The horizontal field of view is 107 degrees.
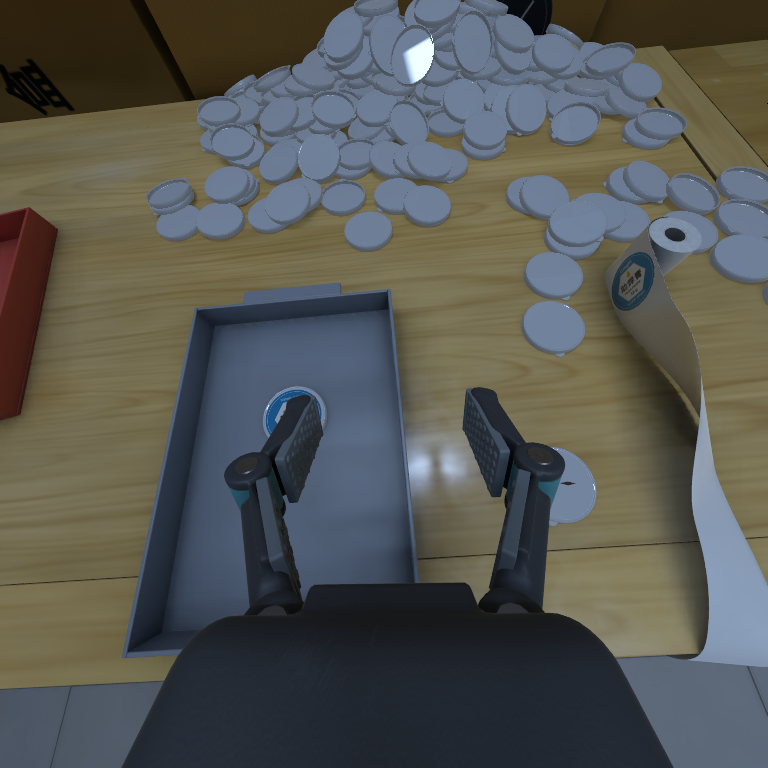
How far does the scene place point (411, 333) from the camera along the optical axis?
0.27 metres

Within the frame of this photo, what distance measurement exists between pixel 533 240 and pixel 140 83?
719 millimetres

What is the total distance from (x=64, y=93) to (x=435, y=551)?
920 millimetres

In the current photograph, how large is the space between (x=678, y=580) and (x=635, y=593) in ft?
0.10

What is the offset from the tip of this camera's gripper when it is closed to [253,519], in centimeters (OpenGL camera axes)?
(-4.0, -2.0, 5.6)

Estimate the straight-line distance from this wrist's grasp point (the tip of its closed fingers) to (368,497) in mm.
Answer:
107

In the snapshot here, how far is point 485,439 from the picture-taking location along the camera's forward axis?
0.359 ft

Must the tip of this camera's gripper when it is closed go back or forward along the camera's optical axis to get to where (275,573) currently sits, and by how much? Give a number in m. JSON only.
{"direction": "back", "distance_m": 0.064}

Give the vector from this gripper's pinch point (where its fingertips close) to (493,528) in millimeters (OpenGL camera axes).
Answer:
(76, -87, -70)

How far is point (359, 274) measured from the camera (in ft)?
0.98

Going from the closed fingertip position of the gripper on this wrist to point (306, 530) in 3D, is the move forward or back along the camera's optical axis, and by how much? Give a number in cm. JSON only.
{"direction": "forward", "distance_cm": 7.4}

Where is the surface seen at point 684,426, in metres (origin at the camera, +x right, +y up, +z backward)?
(0.238, -0.034, -0.223)

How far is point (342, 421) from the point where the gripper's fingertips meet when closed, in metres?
0.11

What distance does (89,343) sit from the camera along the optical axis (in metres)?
0.29

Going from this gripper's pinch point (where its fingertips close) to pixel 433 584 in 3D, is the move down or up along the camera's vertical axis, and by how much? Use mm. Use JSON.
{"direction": "down", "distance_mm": 21}

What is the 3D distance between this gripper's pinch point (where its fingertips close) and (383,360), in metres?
0.13

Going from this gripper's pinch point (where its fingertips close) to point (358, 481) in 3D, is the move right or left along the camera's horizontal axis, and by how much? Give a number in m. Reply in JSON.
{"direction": "left", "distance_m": 0.023}

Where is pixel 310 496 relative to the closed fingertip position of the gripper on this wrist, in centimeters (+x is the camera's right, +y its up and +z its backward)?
(-6.0, -6.9, -8.3)

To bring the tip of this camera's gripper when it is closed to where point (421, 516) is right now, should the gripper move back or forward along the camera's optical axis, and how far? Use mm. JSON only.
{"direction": "forward", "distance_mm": 76}

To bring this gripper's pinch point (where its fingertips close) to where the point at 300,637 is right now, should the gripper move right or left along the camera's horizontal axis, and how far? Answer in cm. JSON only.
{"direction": "left", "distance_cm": 1.7}
